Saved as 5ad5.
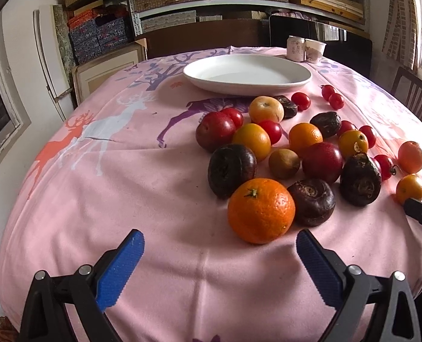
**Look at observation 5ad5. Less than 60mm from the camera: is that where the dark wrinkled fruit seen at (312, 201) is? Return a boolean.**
false

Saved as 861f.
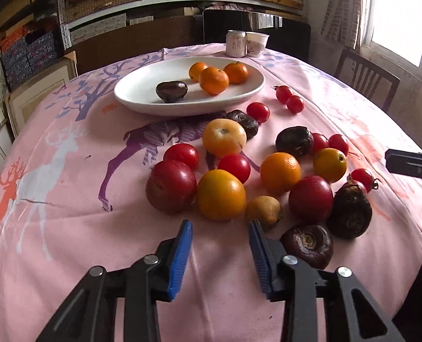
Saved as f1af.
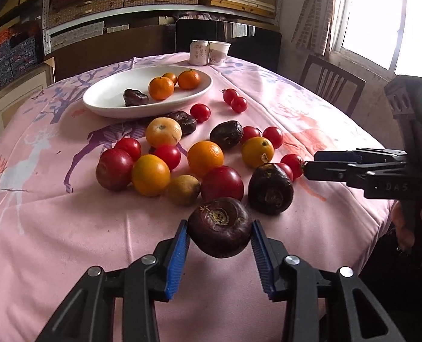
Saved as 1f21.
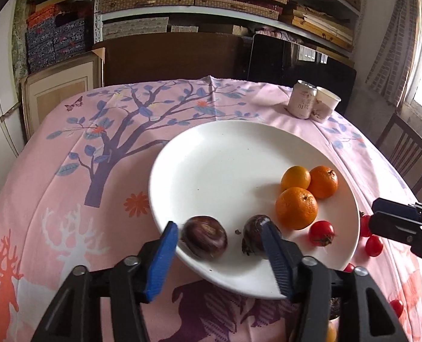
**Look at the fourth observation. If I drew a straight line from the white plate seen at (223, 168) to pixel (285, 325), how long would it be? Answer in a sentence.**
I get 203mm.

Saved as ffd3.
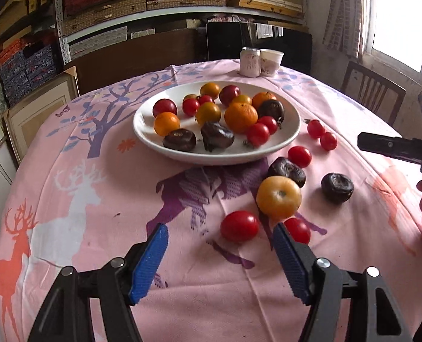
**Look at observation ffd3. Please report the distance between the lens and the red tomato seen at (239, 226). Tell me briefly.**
Approximately 144mm.

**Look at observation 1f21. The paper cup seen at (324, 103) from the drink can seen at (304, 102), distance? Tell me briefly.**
Looks like 61mm.

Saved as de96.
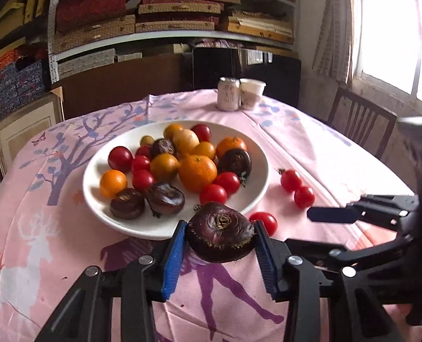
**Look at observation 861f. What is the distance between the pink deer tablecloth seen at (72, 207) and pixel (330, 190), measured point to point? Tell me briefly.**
~240mm

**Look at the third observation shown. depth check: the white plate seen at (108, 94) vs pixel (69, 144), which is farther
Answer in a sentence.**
That's the white plate seen at (108, 94).

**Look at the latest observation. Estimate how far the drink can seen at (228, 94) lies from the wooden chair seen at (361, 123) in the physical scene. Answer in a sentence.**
It comes to 724mm.

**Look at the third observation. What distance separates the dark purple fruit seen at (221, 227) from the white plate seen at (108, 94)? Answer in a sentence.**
I get 370mm.

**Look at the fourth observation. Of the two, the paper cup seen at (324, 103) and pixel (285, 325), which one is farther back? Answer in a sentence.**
I'd go with the paper cup seen at (324, 103).

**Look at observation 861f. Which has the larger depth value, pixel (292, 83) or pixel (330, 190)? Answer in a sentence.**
Pixel (292, 83) lies farther out.

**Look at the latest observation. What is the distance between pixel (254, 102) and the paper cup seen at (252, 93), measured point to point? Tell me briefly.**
Roughly 27mm.

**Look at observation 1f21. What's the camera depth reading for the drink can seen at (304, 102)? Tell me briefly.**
Looks like 393mm.

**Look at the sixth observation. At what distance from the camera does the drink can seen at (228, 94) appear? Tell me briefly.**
About 474mm from the camera.

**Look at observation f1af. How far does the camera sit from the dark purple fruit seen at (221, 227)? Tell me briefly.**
Around 106mm.

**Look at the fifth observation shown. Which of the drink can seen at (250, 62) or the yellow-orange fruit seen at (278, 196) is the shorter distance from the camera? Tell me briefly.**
Closer: the yellow-orange fruit

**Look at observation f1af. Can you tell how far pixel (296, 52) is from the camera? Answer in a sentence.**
I'd say 1282mm.

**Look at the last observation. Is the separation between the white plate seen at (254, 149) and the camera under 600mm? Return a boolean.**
true

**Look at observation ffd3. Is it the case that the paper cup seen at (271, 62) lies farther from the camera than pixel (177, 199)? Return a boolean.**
true

